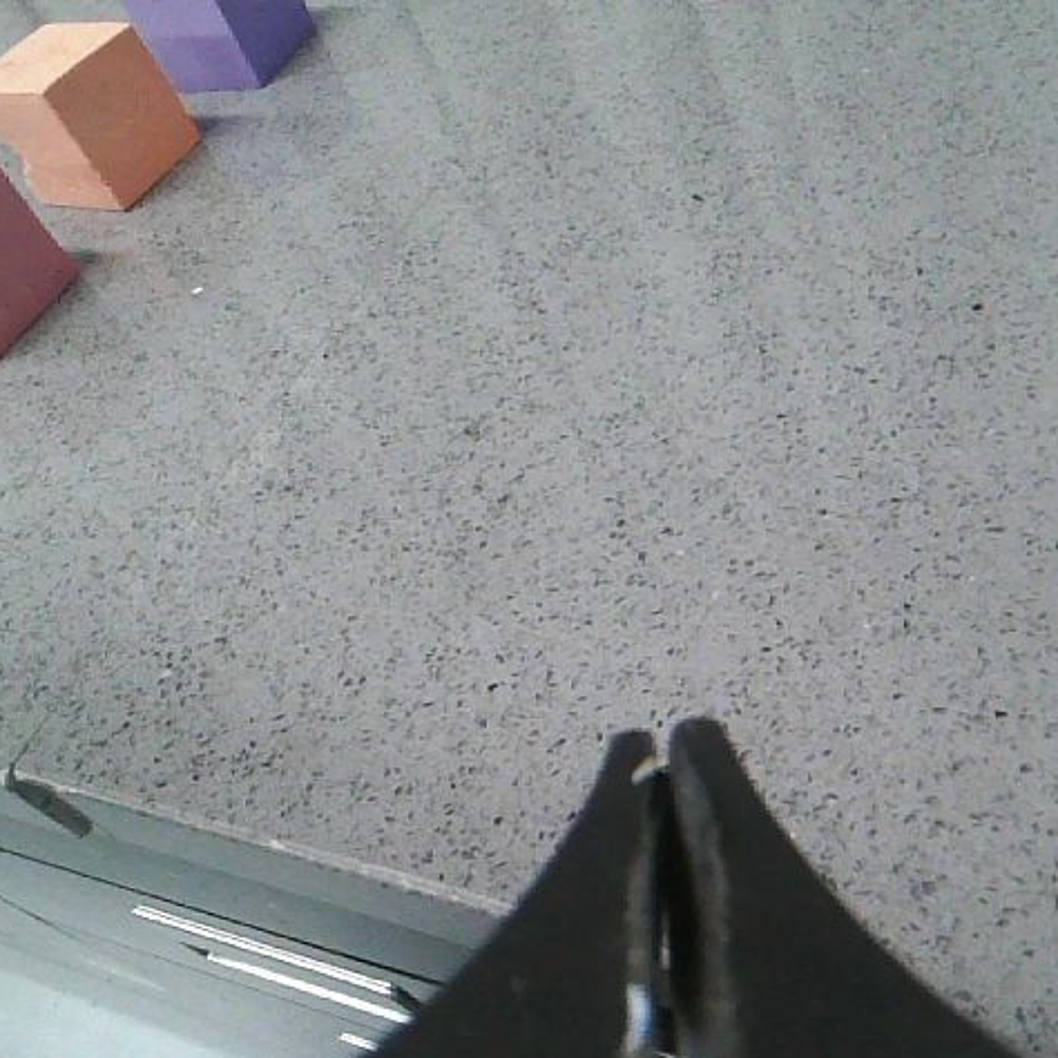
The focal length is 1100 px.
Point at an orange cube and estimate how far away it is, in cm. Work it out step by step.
Location: (77, 99)
Edge pixels: (25, 162), (155, 63)
Span in pixels = √((155 - 25)² + (162 - 63)²) = 163 px
True span ≈ 7.5 cm
Depth = focal length · true span / span in pixels = 1100 · 7.5 / 163 = 50.6 cm
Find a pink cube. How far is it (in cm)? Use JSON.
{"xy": [12, 268], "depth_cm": 46.1}
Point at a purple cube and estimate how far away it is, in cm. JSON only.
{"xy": [210, 43], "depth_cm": 56.7}
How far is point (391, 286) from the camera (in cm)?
43.2
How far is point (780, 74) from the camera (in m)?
0.47
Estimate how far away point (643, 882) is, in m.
0.08
